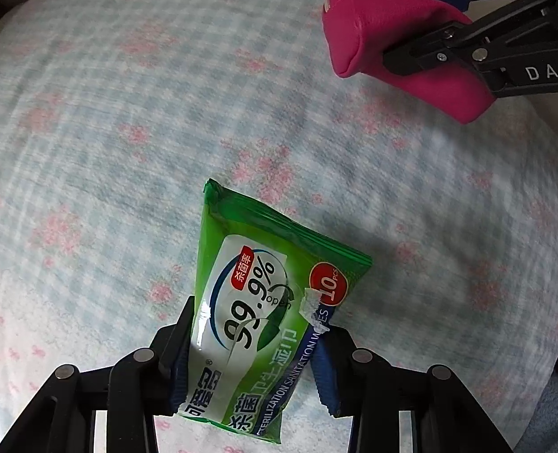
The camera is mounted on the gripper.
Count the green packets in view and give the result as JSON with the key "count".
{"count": 1}
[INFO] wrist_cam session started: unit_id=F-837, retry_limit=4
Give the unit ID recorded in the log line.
F-837
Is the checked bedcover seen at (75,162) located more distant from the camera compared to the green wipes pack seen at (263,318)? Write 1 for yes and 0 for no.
1
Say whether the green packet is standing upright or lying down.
The green packet is lying down on the cloth.
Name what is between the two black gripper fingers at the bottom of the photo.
A green wipes packet
